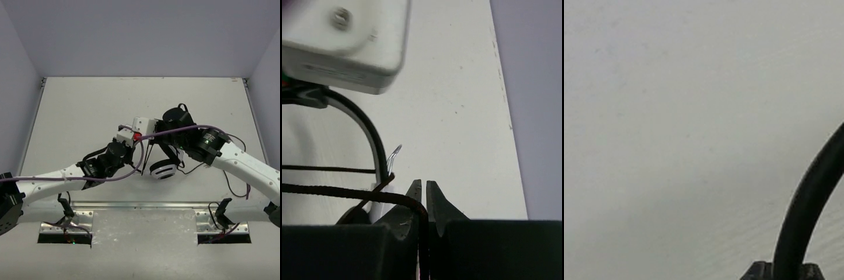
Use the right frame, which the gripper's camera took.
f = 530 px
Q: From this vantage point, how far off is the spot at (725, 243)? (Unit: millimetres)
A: 295 mm
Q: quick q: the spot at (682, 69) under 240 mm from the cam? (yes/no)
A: no
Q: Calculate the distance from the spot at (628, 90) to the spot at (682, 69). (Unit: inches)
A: 1.4 in
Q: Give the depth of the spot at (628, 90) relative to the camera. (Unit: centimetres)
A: 34.5 cm
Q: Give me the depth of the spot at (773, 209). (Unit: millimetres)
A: 300 mm
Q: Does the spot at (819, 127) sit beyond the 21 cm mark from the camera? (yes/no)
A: yes
